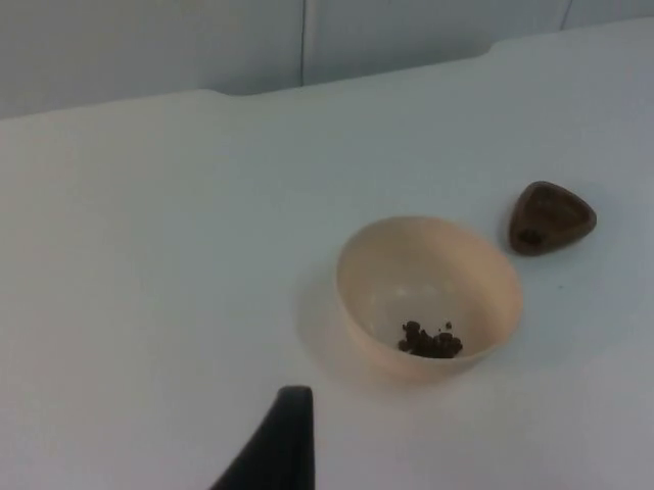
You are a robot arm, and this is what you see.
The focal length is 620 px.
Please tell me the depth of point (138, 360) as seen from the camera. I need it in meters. 0.493 m or so.
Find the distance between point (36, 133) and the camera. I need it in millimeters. Maybe 669 mm.
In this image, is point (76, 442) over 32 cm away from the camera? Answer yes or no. Yes
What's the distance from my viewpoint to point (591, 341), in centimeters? Roughly 54.0 cm.
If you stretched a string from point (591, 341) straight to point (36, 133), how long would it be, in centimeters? approx 58.5 cm
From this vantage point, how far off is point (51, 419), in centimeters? Close to 45.5 cm.
